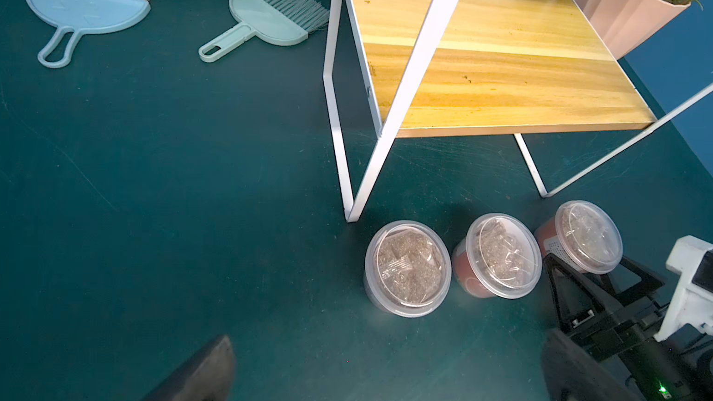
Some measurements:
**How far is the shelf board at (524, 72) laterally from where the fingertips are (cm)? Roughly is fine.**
12 to the right

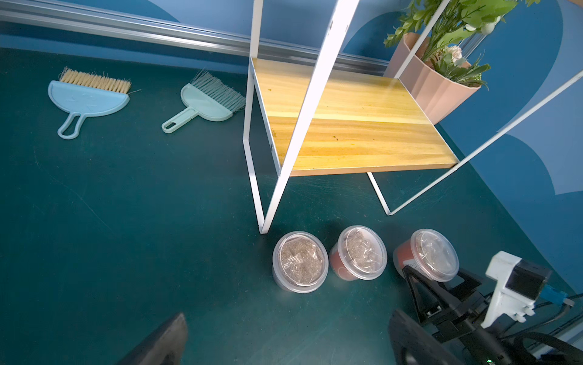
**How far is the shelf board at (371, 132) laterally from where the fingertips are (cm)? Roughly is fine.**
12 to the right

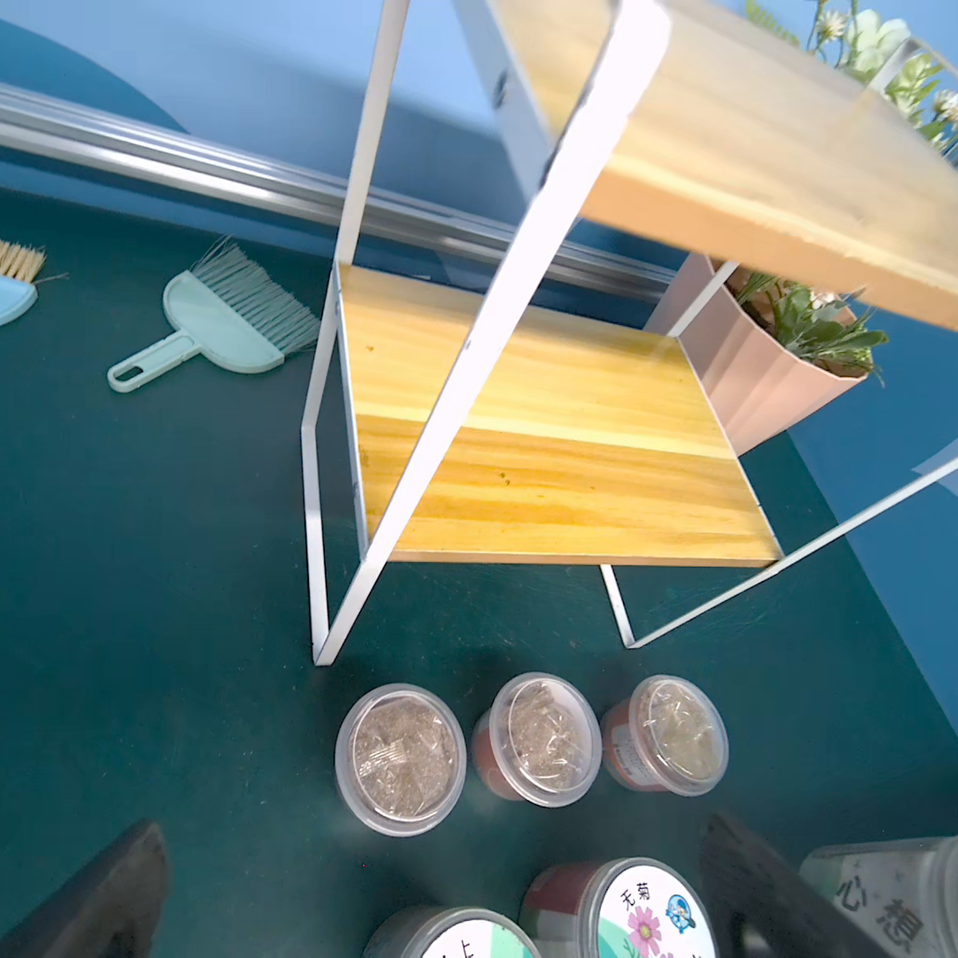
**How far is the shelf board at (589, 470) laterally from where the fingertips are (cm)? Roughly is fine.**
10 to the right

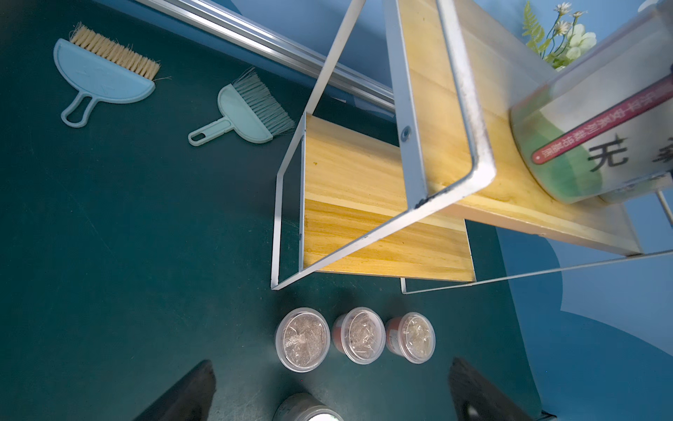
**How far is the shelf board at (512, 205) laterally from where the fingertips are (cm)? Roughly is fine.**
11 to the right

